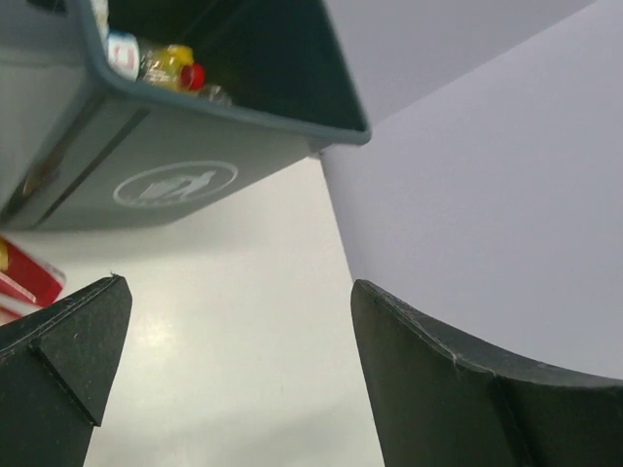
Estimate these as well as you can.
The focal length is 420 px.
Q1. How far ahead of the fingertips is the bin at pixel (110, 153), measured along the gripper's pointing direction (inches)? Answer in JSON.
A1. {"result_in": 7.0}

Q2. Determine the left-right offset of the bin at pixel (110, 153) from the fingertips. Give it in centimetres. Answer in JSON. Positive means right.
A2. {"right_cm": -10.8}

